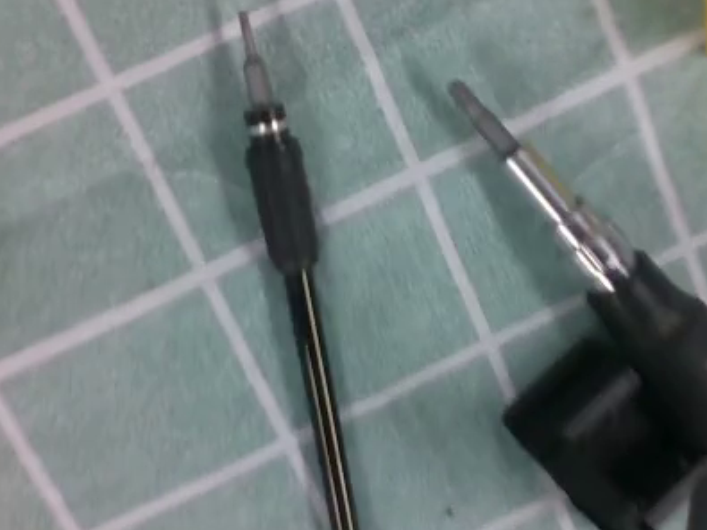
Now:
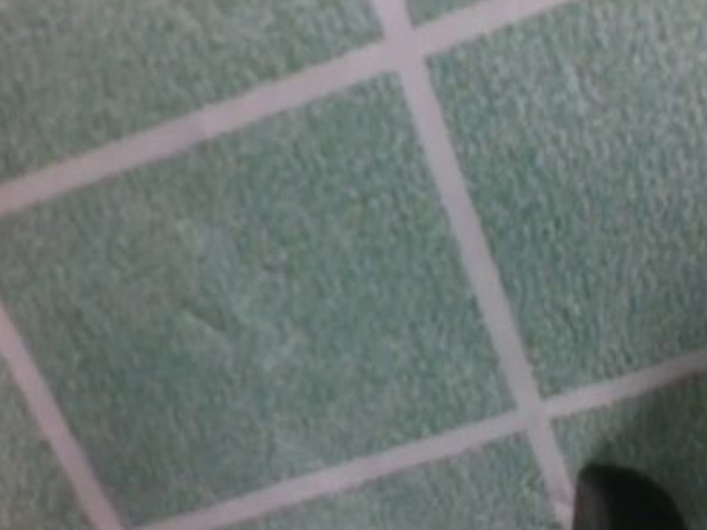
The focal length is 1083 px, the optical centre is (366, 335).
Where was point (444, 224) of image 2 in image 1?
out of view
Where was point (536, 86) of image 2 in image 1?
out of view
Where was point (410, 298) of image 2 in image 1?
[31, 20]
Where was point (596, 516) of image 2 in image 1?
on the gripper
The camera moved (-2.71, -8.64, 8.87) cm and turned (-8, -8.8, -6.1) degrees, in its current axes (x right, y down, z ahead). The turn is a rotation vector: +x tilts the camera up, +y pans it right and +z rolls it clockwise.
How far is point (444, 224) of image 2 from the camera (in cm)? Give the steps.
In image 1: out of view, so can't triangulate
Depth ≈ 10.5 cm
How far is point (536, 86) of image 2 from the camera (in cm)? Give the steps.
In image 1: out of view, so can't triangulate
Depth ≈ 10.0 cm
